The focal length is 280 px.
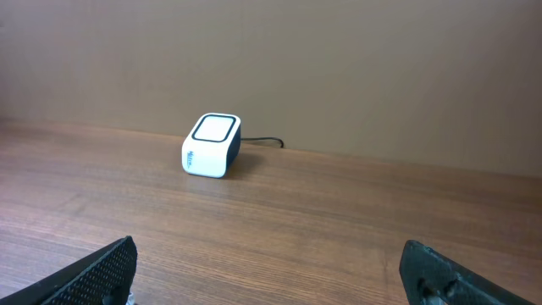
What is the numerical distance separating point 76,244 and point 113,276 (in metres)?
0.35

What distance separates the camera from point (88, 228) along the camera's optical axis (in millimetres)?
379

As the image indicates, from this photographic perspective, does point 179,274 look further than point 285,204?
No

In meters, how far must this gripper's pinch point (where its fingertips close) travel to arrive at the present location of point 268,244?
0.28

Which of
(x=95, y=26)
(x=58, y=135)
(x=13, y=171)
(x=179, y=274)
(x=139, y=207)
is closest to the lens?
(x=179, y=274)

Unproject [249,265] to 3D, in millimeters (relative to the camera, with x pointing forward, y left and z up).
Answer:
(325, 23, -135)

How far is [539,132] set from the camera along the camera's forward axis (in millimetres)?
512

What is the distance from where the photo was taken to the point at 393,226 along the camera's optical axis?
15.60 inches

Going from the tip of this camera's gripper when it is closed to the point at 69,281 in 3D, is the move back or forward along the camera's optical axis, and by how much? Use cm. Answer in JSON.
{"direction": "back", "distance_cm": 3.1}

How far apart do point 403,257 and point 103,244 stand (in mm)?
375

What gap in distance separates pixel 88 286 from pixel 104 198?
0.43 metres

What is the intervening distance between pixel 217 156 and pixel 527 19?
0.57 m

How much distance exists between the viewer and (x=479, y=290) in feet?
0.20

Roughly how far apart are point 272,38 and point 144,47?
30.0 centimetres

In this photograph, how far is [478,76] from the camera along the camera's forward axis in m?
0.50

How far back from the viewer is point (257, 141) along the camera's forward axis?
25.94 inches

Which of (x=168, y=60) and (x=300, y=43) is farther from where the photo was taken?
(x=168, y=60)

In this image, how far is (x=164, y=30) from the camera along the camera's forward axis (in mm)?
596

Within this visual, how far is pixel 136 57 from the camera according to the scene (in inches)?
25.09

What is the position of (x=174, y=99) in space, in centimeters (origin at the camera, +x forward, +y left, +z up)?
(66.1, 22.5, 12.5)

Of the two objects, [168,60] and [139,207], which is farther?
[168,60]

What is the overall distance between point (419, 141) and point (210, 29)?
1.628ft

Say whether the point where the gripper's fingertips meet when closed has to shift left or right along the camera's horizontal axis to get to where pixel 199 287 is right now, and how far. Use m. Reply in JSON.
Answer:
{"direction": "left", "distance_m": 0.075}

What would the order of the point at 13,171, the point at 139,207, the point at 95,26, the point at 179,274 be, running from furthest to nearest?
the point at 95,26 → the point at 13,171 → the point at 139,207 → the point at 179,274

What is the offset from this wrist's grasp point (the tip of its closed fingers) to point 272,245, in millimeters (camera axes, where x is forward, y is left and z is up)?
(262, -5, -87)

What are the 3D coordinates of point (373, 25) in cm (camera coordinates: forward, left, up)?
(50.3, -19.3, 23.1)

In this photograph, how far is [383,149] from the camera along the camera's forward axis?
0.59m
